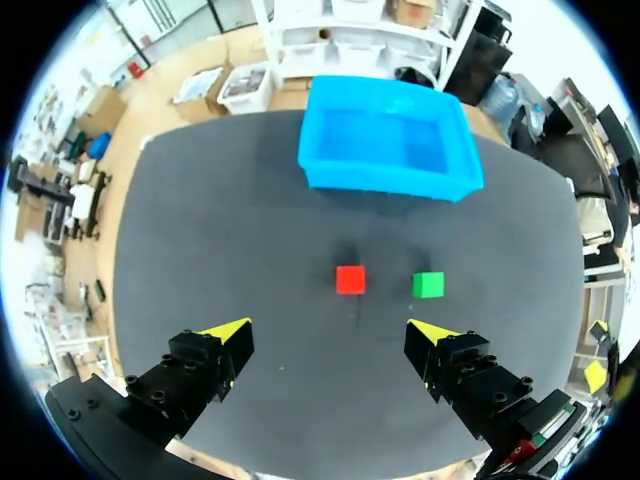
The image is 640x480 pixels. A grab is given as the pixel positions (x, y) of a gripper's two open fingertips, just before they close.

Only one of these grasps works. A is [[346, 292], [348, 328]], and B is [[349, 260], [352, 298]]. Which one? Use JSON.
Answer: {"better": "B", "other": "finger_hits_object"}

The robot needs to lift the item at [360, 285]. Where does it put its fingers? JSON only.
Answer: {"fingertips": [[326, 279], [369, 279]]}

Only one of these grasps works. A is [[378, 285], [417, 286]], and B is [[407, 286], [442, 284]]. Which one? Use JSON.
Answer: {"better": "B", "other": "finger_hits_object"}

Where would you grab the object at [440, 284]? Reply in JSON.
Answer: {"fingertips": [[421, 313], [422, 256]]}

